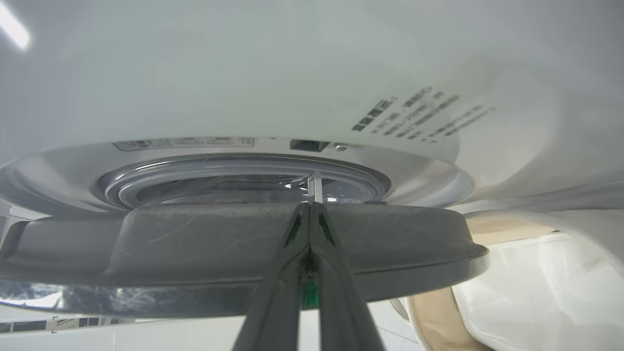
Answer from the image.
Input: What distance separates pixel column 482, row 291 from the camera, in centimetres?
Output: Maybe 41.9 cm.
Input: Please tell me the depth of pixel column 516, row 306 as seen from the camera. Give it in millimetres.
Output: Around 382 mm.
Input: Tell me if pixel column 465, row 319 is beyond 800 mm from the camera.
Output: No.
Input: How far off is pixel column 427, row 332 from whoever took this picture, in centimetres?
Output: Its depth is about 42.3 cm.
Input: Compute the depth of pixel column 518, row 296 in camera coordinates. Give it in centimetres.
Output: Around 38.4 cm.
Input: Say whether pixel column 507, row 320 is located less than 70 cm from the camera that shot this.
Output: Yes.
